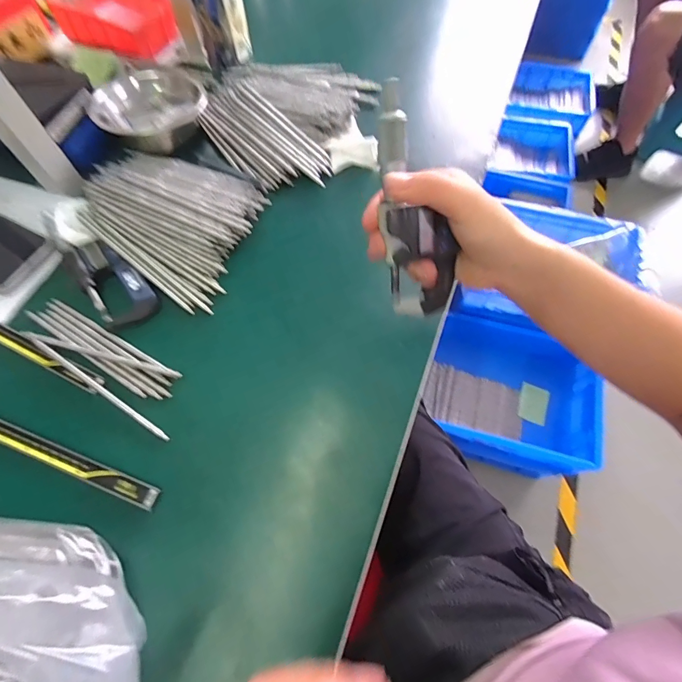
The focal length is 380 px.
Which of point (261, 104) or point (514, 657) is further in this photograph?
point (261, 104)

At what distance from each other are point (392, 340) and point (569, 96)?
155.2 centimetres

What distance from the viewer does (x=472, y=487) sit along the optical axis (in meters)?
0.50

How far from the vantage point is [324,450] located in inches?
14.56

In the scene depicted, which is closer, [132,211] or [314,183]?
[132,211]

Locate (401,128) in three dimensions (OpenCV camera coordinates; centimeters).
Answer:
(3.8, -13.2, 23.6)

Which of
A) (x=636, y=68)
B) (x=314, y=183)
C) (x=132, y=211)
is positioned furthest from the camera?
(x=636, y=68)

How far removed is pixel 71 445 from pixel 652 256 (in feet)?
6.02

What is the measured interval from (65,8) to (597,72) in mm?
1898

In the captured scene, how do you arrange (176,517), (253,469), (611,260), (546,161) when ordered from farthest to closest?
(546,161) > (611,260) > (253,469) > (176,517)

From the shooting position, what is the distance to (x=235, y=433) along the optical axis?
0.34 metres

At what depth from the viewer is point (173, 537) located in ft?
0.94

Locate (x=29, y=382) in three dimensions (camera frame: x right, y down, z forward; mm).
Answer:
(-281, 38, 343)

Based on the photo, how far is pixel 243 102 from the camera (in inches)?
18.15

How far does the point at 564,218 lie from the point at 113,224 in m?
0.98

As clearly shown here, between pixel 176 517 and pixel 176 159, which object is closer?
pixel 176 517

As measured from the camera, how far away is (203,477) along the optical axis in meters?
0.31

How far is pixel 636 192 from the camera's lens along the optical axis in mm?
1332

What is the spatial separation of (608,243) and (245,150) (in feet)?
2.81

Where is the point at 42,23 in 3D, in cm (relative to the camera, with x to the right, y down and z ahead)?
(-42.7, -45.5, 54.4)

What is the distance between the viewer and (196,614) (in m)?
0.27

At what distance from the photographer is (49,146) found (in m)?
0.39

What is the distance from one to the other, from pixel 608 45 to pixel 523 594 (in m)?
2.07
